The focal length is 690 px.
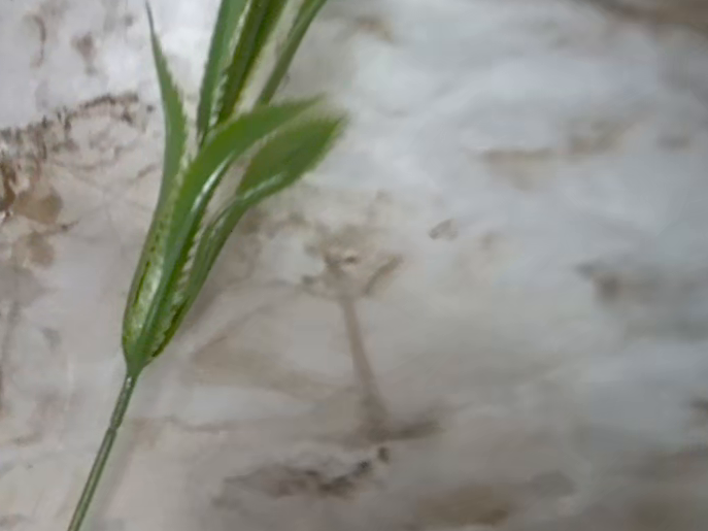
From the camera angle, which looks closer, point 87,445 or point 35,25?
point 87,445

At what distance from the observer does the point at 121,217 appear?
139 millimetres

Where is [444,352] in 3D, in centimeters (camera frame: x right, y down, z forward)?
(1.4, 1.5, 12.7)

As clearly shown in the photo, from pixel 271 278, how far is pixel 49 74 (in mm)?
67

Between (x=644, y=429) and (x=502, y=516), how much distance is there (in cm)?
2.5

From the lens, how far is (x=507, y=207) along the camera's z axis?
131 millimetres

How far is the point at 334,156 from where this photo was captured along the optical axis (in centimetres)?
13.7

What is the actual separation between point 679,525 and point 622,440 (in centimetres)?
1.4

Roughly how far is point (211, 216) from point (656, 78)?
0.251 feet

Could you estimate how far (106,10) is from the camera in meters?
0.149

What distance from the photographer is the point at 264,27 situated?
14.2cm

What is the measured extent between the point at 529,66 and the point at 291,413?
0.069m

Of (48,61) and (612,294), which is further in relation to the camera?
(48,61)

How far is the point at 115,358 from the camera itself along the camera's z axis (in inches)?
5.26

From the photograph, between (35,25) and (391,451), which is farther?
(35,25)

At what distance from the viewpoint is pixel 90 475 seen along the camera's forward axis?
5.09 inches

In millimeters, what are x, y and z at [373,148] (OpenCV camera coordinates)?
(2, -19, 136)

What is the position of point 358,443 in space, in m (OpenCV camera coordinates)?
(0.000, 0.030, 0.126)

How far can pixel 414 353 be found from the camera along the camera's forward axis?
0.128 meters

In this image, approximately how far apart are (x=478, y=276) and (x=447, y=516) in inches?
1.52

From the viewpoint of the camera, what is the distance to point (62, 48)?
149 millimetres
